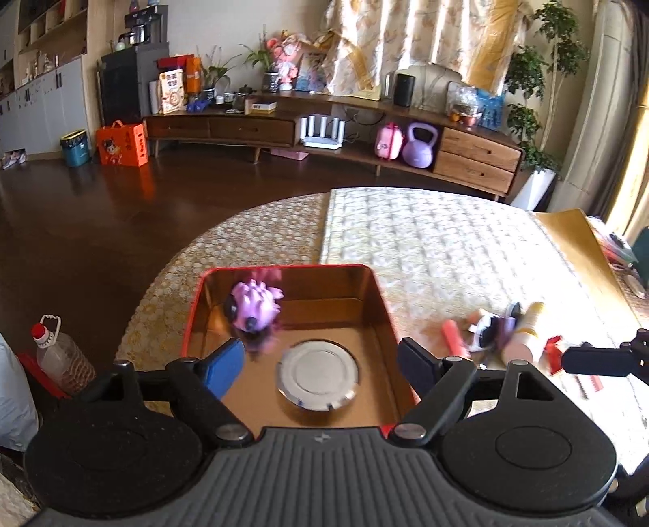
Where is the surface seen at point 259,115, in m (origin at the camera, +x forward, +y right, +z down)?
(1.627, -0.370, -0.928)

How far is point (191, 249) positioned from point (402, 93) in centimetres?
170.7

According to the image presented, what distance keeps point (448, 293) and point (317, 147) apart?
156.8 centimetres

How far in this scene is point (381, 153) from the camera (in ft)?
5.38

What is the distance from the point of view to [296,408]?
25.4 cm

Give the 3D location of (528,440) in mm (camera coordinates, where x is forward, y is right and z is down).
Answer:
(46, 45, 37)

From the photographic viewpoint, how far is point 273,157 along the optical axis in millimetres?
1957

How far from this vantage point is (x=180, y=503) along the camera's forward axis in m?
0.04

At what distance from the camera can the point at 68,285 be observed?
3.151 feet

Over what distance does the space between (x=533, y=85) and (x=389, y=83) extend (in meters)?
0.90

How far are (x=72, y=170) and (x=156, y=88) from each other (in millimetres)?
1055

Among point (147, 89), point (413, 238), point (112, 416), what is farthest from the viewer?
point (147, 89)

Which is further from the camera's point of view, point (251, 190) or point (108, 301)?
point (251, 190)

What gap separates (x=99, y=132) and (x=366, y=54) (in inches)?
77.92

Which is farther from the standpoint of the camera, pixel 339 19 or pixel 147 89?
pixel 147 89

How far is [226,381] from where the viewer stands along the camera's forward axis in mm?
114

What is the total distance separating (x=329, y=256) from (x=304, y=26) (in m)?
1.83

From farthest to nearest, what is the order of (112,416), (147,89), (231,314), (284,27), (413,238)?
(147,89) → (284,27) → (413,238) → (231,314) → (112,416)

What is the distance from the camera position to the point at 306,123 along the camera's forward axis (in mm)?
1725

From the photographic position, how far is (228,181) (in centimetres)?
167.8

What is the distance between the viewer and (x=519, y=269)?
453 millimetres

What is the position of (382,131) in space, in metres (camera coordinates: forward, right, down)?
(1.576, 0.347, -0.785)

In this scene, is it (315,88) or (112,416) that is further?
(315,88)
